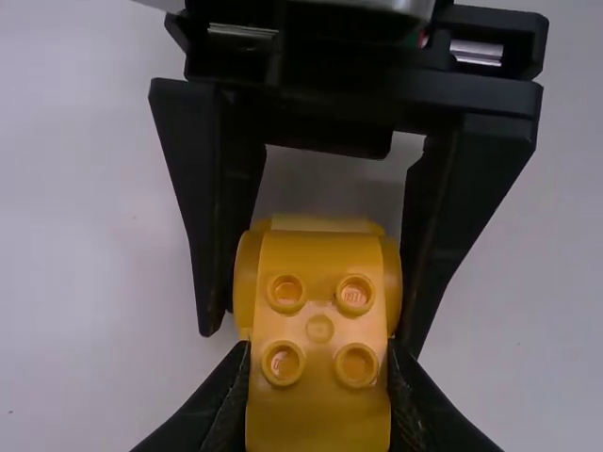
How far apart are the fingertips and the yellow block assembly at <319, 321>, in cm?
That's about 1.3 centimetres.
